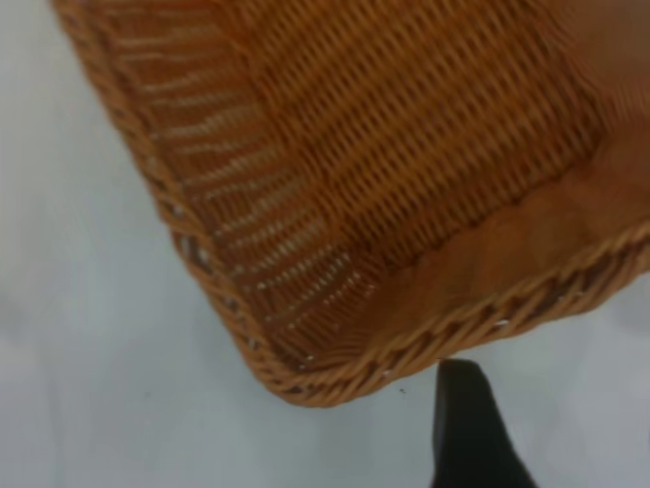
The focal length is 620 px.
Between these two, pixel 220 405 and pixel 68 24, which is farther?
pixel 220 405

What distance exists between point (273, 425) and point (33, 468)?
0.221 m

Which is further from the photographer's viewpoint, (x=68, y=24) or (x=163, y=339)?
(x=163, y=339)

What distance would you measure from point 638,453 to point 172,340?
25.6 cm

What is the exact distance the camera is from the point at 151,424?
0.399 metres

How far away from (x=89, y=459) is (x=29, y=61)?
269mm

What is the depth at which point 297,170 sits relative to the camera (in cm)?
32.5

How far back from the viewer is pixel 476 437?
95 millimetres

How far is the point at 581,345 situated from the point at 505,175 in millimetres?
83

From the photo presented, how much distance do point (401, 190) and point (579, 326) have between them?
0.103 meters

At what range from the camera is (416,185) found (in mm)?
304

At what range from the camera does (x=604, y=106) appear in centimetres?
25.9

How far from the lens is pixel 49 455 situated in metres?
0.450

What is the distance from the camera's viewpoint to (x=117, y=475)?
0.420 meters

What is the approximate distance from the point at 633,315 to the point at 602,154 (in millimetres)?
70

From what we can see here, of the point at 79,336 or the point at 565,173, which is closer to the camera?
the point at 565,173

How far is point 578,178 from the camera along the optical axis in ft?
0.864

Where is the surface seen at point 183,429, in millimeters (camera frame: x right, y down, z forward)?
(-88, 116, 389)

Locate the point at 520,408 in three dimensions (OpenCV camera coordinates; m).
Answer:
(0.093, 0.078, 0.297)

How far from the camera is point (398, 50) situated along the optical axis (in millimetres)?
298

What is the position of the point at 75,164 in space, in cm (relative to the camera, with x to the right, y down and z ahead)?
(-15.9, -5.1, 39.7)
